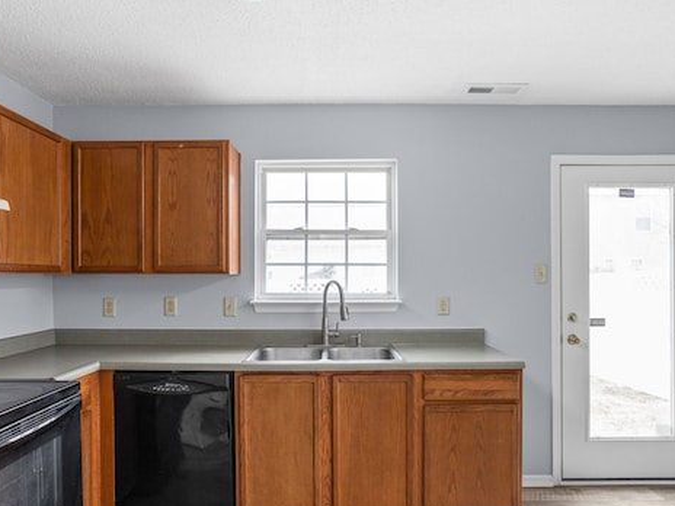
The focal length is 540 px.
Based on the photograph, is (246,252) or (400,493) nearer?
(400,493)

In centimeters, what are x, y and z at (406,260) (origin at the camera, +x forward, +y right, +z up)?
(323, 41, -5)

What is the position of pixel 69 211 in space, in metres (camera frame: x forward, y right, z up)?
(2.88, -1.42, 0.22)

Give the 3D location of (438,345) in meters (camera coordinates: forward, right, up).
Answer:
(3.15, 0.59, -0.54)

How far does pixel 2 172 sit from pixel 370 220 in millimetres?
1908

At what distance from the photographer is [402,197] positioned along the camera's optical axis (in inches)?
128

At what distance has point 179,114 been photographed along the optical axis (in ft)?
10.7

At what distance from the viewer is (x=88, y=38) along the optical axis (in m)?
2.39

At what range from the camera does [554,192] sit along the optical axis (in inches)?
128

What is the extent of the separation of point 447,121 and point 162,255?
71.3 inches

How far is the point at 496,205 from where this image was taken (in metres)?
3.25

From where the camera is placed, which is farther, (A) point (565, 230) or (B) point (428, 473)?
(A) point (565, 230)

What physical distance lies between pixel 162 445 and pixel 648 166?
3.10 m

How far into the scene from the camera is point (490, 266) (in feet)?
10.6

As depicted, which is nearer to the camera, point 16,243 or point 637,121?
point 16,243

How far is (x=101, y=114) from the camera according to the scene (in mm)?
3253

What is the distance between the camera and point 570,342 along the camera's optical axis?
3207 mm

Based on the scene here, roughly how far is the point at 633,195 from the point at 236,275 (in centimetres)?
240

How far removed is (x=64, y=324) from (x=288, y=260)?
4.52ft

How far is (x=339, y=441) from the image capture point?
99.4 inches

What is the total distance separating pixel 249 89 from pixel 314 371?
61.8 inches
